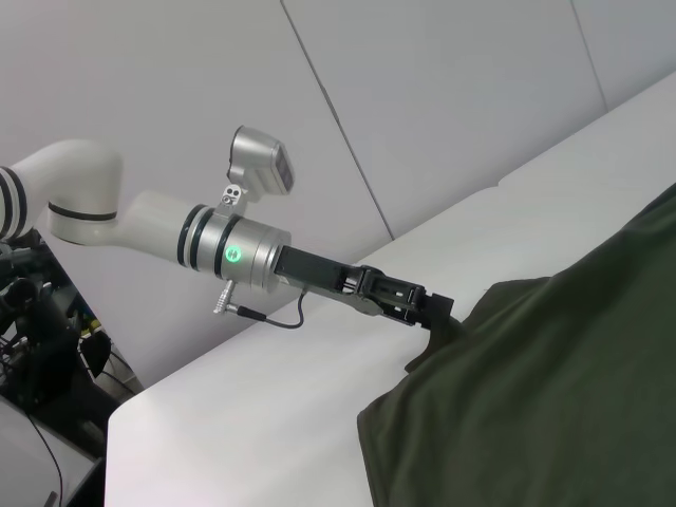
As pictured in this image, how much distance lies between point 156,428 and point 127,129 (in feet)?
1.155

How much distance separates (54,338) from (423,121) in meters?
1.173

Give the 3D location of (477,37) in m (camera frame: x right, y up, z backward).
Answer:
(0.183, 0.297, -0.880)

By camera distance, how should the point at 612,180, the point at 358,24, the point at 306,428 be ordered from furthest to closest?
the point at 358,24 > the point at 612,180 > the point at 306,428

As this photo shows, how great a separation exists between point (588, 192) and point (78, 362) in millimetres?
1411

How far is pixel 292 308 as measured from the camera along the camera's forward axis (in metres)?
0.826

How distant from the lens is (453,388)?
1.601ft

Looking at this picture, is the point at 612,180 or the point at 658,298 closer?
the point at 658,298

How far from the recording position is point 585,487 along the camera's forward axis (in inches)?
13.88

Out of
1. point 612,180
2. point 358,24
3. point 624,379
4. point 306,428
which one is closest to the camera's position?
point 624,379

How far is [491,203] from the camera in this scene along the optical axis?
2.734 feet

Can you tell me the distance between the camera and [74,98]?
0.747m

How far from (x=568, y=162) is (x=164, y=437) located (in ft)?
1.944

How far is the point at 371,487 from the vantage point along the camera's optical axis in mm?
429

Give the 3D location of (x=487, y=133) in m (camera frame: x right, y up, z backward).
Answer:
(0.205, 0.174, -0.921)

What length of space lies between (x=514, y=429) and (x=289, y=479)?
0.181m

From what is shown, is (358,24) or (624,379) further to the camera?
(358,24)

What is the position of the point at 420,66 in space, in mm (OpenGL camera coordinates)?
(104, 255, -866)

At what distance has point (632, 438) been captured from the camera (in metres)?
0.369

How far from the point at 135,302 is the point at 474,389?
501 millimetres

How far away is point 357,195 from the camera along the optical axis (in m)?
0.886

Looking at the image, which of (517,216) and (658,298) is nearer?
(658,298)

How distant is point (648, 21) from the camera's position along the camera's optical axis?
0.952 m
